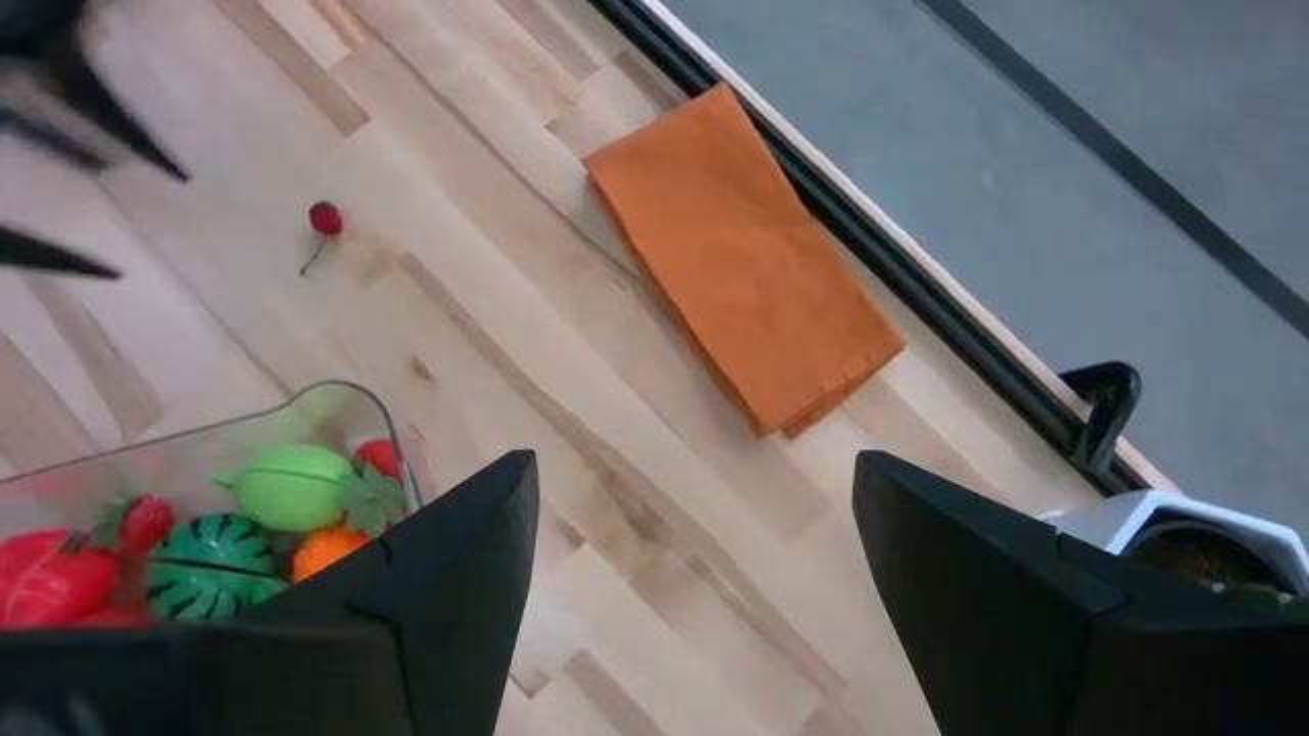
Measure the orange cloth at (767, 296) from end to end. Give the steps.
Physical size ≈ 22.8 cm
Edge pixels: (650, 127), (839, 401)
Apparent size = √((839 - 650)² + (401 - 127)²) = 333 px
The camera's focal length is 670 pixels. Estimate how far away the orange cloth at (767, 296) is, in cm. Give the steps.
Distance from the camera = focal length · physical size / apparent size = 670 · 22.8 / 333 = 45.9 cm
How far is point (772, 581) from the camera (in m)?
0.43
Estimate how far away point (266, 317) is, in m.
0.43
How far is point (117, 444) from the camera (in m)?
0.41
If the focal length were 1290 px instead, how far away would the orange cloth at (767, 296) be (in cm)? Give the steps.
Distance from the camera = focal length · physical size / apparent size = 1290 · 22.8 / 333 = 88.3 cm
